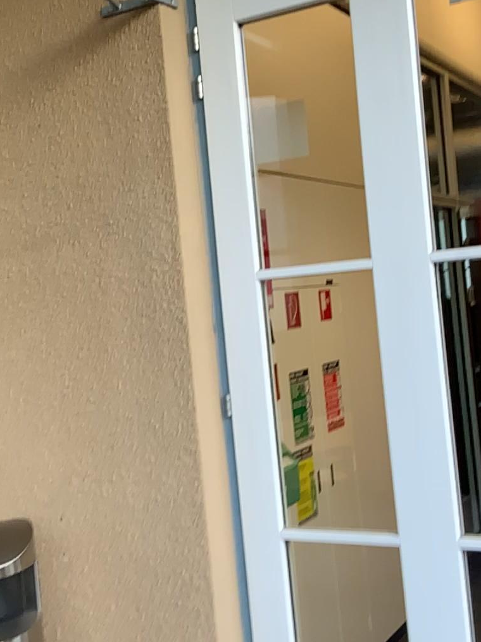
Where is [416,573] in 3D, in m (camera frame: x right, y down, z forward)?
(0.49, 0.70, 2.86)

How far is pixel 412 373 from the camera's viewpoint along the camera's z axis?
2.85m

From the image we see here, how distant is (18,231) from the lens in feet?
10.7

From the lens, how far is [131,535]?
311 cm

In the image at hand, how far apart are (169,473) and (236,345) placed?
43cm

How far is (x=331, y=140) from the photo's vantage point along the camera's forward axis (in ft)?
15.2

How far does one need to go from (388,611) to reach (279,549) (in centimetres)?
142

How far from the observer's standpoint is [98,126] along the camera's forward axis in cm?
309

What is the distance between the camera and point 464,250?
2755 mm

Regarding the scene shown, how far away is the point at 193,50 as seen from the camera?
10.1 ft

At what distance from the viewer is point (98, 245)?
3103mm

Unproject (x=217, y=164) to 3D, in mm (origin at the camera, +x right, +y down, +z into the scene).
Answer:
(-70, -474, 3052)

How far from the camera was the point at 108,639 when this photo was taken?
3174mm

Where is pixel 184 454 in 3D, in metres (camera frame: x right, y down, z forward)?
(-0.17, 0.40, 3.01)
